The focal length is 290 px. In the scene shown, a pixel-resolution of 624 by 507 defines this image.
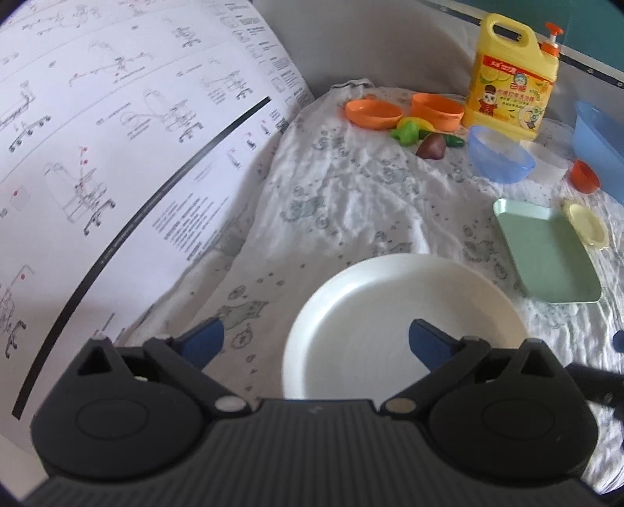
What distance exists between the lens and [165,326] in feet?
0.745

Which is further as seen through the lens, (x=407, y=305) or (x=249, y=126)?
(x=249, y=126)

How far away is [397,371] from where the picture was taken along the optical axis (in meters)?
0.186

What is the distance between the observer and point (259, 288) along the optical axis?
246mm

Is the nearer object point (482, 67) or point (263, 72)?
point (482, 67)

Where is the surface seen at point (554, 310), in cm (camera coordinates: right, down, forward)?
(23.7, 5.9, 20.9)

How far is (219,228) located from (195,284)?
77mm

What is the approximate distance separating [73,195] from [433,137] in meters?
0.432

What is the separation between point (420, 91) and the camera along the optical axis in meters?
0.539

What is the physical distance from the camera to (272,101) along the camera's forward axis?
44.8cm

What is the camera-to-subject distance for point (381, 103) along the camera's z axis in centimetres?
44.7

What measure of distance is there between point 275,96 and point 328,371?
457 millimetres

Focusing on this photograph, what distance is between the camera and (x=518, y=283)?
0.230 metres

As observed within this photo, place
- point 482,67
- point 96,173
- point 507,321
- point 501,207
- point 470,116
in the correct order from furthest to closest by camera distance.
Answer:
1. point 470,116
2. point 482,67
3. point 501,207
4. point 96,173
5. point 507,321

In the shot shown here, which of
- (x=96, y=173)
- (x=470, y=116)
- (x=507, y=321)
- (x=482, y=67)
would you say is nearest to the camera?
(x=507, y=321)

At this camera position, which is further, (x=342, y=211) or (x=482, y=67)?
(x=482, y=67)

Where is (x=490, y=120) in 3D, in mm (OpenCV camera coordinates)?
(307, -226, 400)

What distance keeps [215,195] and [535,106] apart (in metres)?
0.528

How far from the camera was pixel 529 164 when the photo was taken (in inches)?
12.07

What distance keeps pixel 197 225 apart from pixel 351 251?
164mm

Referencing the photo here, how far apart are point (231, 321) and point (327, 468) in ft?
0.649

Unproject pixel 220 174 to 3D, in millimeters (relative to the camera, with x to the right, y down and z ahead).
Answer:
(-114, -91, 329)

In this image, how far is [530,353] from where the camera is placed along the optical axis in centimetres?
7.4
